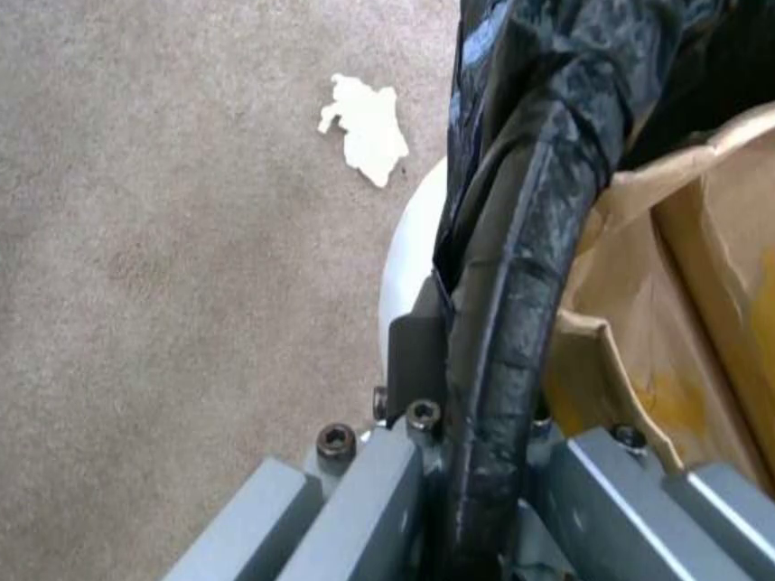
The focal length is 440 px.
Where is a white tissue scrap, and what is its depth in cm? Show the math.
Position in the image: (374, 144)
Opposite edges: (322, 117), (405, 143)
Apparent span = √((405 - 322)² + (143 - 117)²) = 87 px
Actual span ≈ 10.4 cm
Distance from the camera = focal length · actual span / apparent span = 440 · 10.4 / 87 = 52.6 cm
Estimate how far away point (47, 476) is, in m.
0.342
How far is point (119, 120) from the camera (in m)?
0.424
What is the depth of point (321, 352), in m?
0.454
